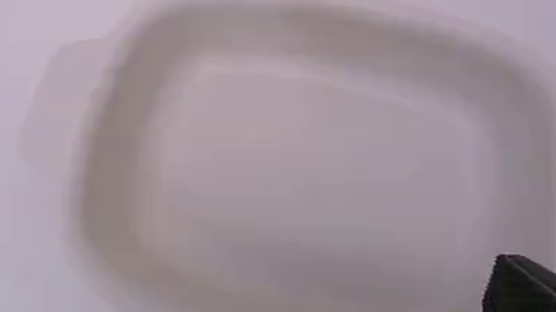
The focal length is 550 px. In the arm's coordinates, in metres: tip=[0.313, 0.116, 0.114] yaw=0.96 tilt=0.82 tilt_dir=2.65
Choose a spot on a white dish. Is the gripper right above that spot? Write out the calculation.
White dish: at (314, 169)
Going straight down, the gripper lands at: (274, 292)
Error right in the picture ≈ 0.021 m
Error up in the picture ≈ 0.052 m
Picture right, in the arm's axes = (cos(yaw), sin(yaw)) = (cos(0.96), sin(0.96)) = (0.574, 0.819)
Picture up, in the arm's axes = (-sin(yaw), cos(yaw)) = (-0.819, 0.574)
Move = error right × picture right + error up × picture up = 0.021 × (0.574, 0.819) + 0.052 × (-0.819, 0.574) = (-0.031, 0.047) m
New position = tip + move = (0.313, 0.116) + (-0.031, 0.047) = (0.282, 0.163) m
Length of the move = √((-0.031)² + 0.047²) = 0.056 m
Lined up (within 0.02 m)? 0.056 ≥ 0.02, so no
